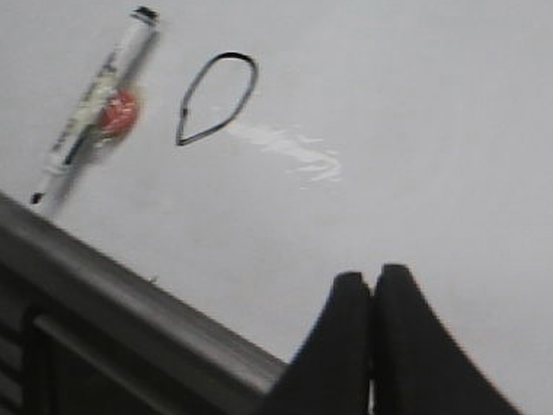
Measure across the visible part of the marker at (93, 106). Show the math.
Physical size ≈ 14.2 cm
Edge pixels: (36, 202), (151, 10)
Size in pixels = √((151 − 36)² + (202 − 10)²) = 224 px
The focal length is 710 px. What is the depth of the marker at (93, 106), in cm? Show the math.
Depth = focal length × physical size / size in pixels = 710 × 14.2 / 224 = 45.0 cm
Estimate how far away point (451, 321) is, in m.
0.346
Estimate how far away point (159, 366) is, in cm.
41.9
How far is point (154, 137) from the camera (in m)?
0.449
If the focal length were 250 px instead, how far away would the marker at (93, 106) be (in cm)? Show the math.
Depth = focal length × physical size / size in pixels = 250 × 14.2 / 224 = 15.8 cm
